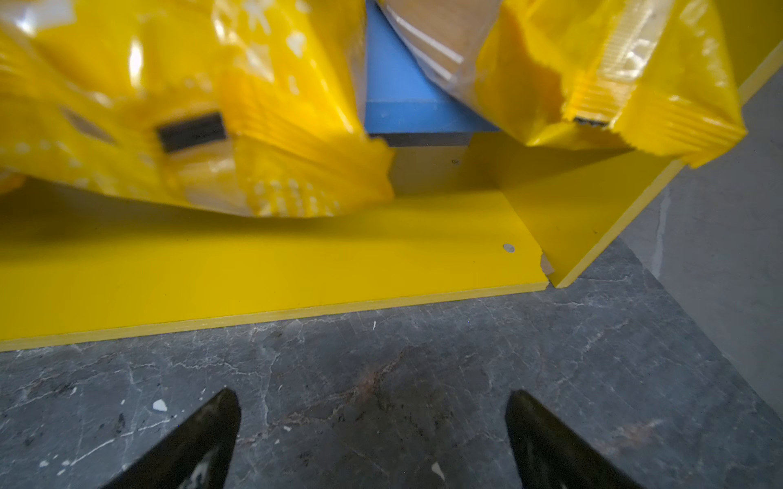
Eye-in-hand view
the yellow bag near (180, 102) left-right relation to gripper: Left
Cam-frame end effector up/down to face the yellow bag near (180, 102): Up
